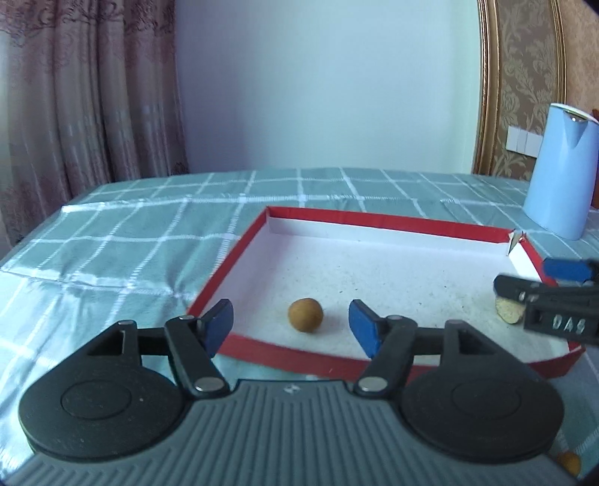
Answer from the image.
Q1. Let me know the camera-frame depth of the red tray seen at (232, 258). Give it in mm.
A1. 247

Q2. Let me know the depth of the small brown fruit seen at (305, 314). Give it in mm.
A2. 195

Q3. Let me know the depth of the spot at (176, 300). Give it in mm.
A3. 235

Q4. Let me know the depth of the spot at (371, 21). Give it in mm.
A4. 767

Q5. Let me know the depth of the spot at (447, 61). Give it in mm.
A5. 753

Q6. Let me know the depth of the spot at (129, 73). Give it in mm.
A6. 822

